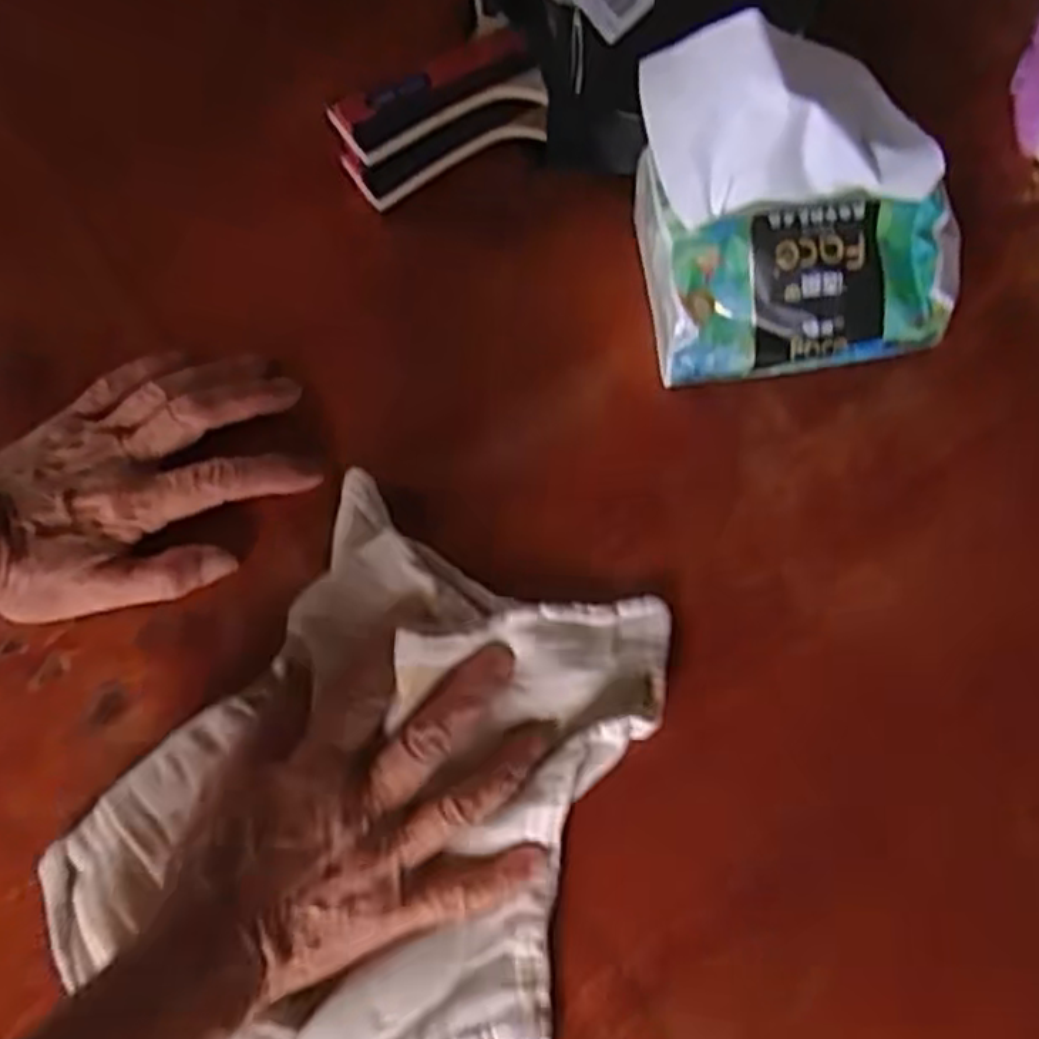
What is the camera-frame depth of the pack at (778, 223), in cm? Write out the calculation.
Edge pixels: (752, 8), (752, 378)
Physical span across the line of sight ≈ 16.2 cm
Span in the image = 378 − 8 = 370 px
Focal length ≈ 960 px
Depth = focal length × physical span ÷ span in the image = 960 × 16.2 ÷ 370 = 42.0 cm
